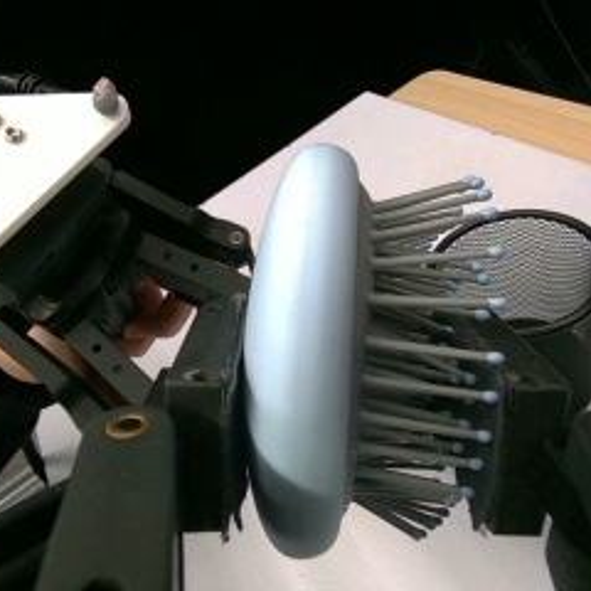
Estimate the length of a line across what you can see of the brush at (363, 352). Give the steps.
Actual size ≈ 3.9 cm
Opposite edges: (244, 347), (502, 359)
Apparent size = √((502 − 244)² + (359 − 347)²) = 258 px
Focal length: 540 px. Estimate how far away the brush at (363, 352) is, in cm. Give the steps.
Depth = focal length × actual size / apparent size = 540 × 3.9 / 258 = 8.2 cm
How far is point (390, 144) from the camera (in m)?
0.561
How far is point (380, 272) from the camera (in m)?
0.098
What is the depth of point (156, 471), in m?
0.061
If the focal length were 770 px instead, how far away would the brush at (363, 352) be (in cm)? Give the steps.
Depth = focal length × actual size / apparent size = 770 × 3.9 / 258 = 11.6 cm
